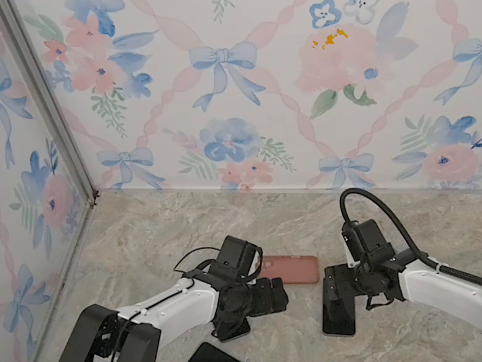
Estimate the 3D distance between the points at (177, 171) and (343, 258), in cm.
49.3
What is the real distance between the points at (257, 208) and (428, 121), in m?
0.475
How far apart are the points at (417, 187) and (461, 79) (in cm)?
32.1
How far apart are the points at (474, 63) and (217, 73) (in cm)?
55.8
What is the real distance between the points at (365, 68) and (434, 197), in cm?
41.3
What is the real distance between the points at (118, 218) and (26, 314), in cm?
32.0
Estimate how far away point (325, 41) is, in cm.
95.7
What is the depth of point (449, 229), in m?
1.161
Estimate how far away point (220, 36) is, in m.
0.941
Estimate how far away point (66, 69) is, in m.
0.993
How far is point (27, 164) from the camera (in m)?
0.996
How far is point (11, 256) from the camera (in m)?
0.923
